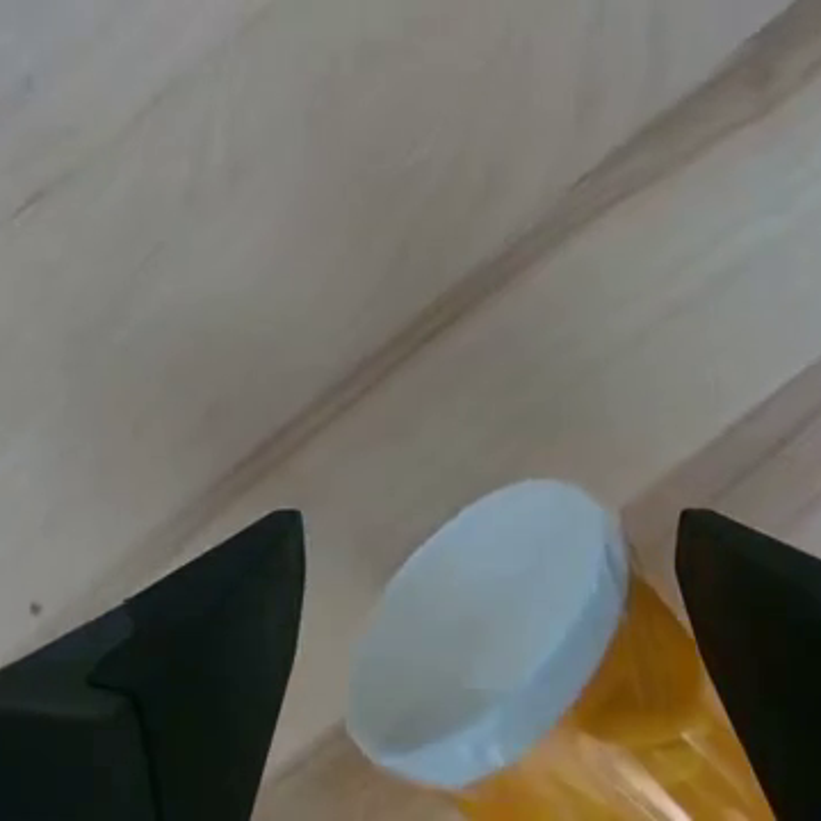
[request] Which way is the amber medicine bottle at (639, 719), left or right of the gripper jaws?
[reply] right
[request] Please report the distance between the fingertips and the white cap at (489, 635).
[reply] 1.4cm
